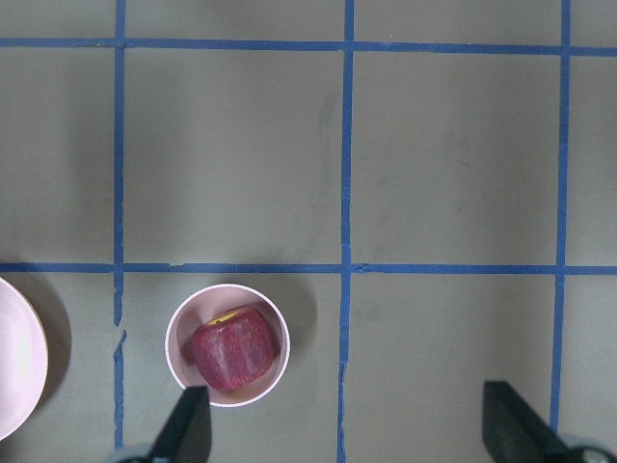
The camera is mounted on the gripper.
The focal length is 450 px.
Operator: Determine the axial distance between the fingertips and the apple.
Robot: approx. 26.6 centimeters
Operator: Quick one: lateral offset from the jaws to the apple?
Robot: left by 9.0 centimeters
